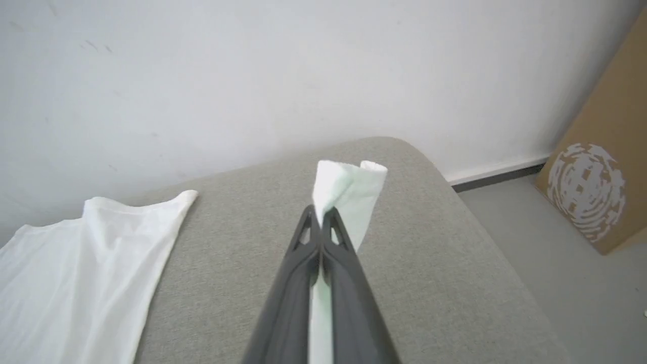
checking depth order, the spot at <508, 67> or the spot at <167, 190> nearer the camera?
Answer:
the spot at <167, 190>
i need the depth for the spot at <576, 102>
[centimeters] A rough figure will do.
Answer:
62 cm
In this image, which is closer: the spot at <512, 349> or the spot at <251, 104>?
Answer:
the spot at <512, 349>
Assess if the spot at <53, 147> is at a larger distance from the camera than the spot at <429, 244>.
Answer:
yes
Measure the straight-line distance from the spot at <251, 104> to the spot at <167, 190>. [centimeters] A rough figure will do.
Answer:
22 cm
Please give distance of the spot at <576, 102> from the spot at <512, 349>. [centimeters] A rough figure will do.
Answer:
74 cm
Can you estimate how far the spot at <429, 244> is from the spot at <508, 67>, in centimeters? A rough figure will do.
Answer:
48 cm
